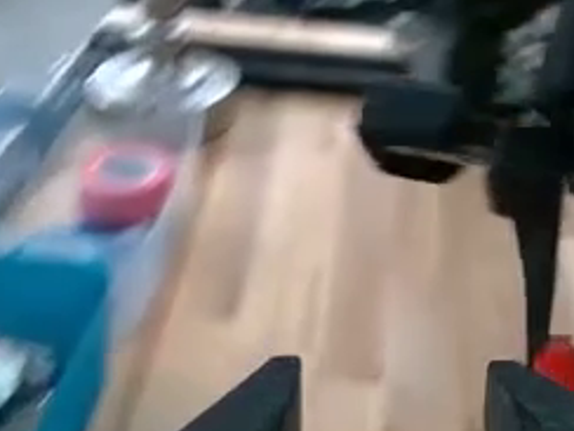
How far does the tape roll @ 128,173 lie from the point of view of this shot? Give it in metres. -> 0.507m
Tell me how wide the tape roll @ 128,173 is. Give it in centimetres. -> 5.7cm
